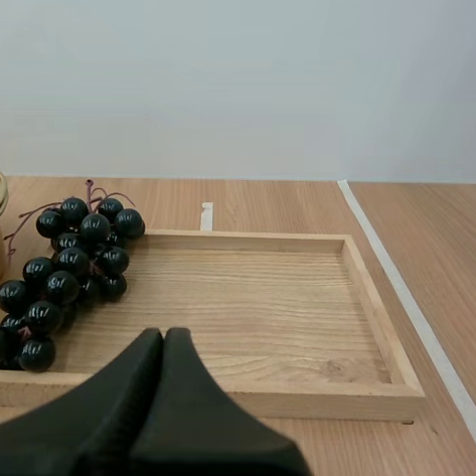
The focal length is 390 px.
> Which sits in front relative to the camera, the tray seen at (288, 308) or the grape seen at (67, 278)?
The grape
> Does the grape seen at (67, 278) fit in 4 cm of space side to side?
Yes
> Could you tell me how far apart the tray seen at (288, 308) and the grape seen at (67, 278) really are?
Approx. 15.7 cm
